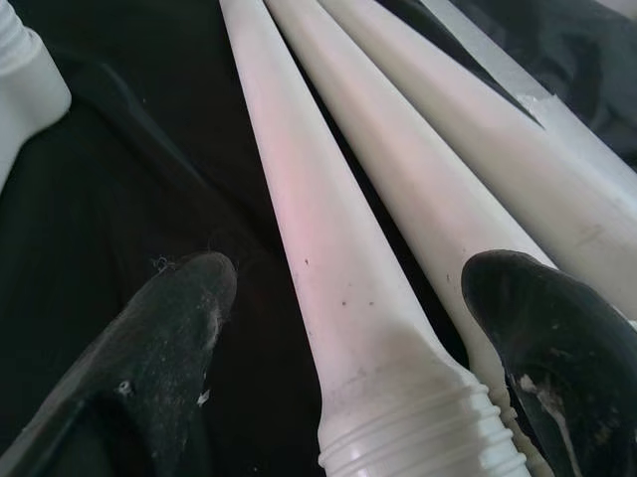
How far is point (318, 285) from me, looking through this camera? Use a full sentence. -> Looking through the camera, point (318, 285) is about 12.4 cm away.
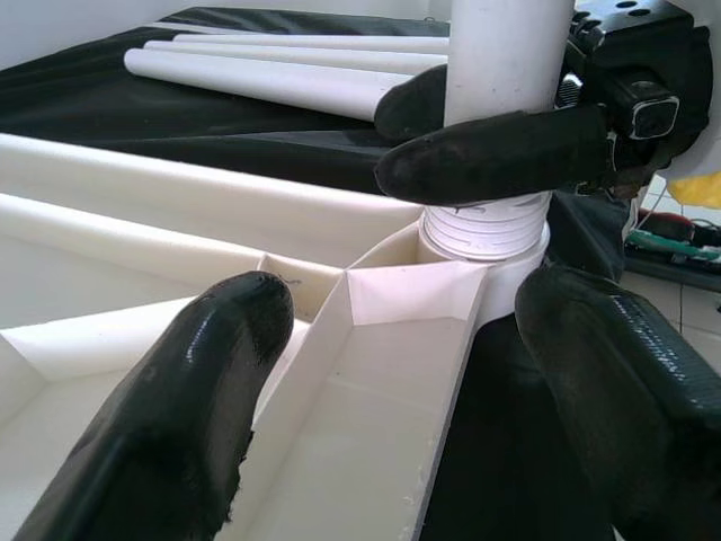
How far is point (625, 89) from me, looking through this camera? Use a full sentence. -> Looking through the camera, point (625, 89) is about 12.7 cm away.
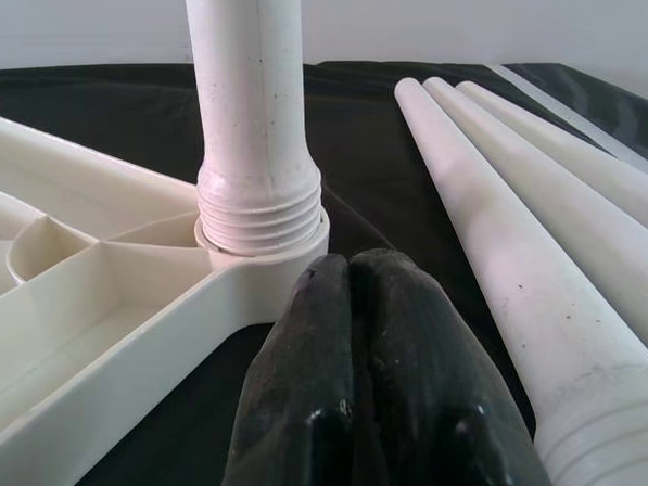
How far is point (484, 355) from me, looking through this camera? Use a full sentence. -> Looking through the camera, point (484, 355) is about 6.7 cm away.
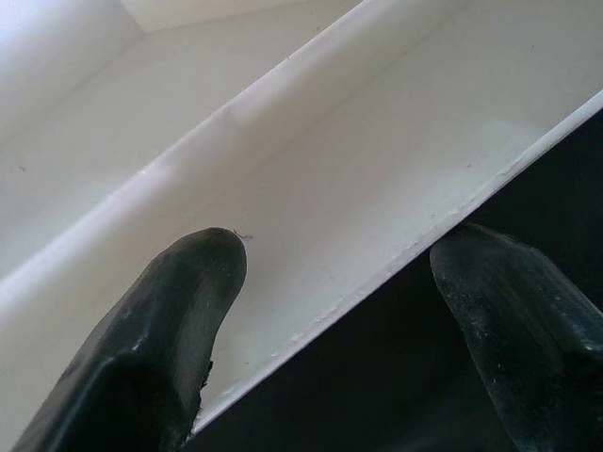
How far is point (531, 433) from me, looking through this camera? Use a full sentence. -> Looking through the camera, point (531, 433) is about 6.4 cm away.
